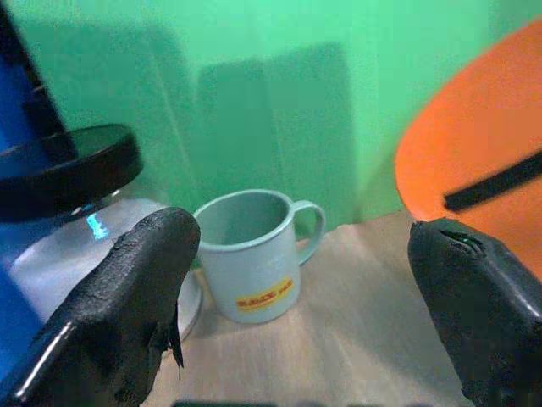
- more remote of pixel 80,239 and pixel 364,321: Pixel 364,321.
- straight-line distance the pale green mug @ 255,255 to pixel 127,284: 18.0 cm.
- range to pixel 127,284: 6.4 cm.
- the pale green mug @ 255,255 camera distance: 24.2 cm.
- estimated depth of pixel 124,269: 6.7 cm.
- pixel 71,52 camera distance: 24.0 cm.
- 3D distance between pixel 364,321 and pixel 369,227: 12.7 cm.
